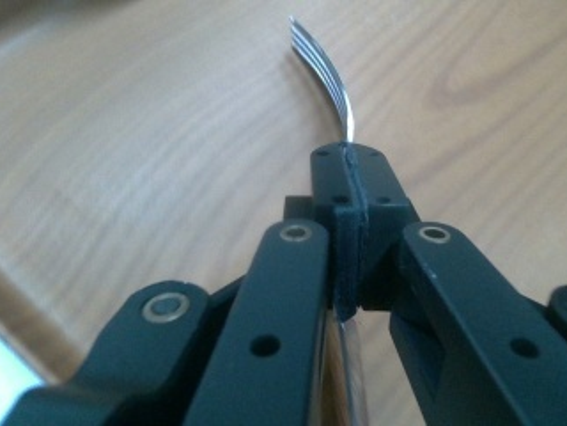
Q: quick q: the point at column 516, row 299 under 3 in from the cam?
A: yes
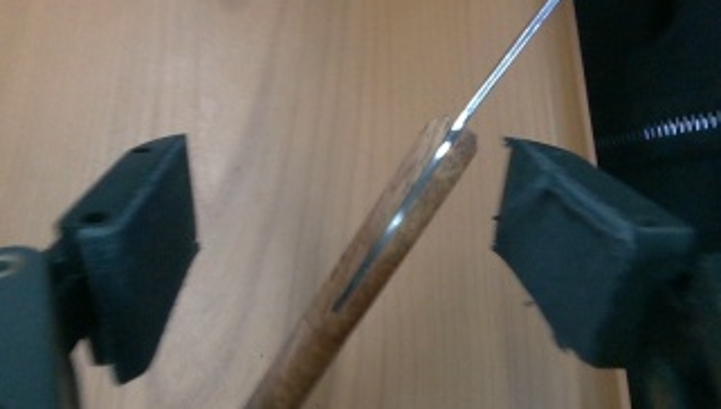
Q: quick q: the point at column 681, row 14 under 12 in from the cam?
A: yes
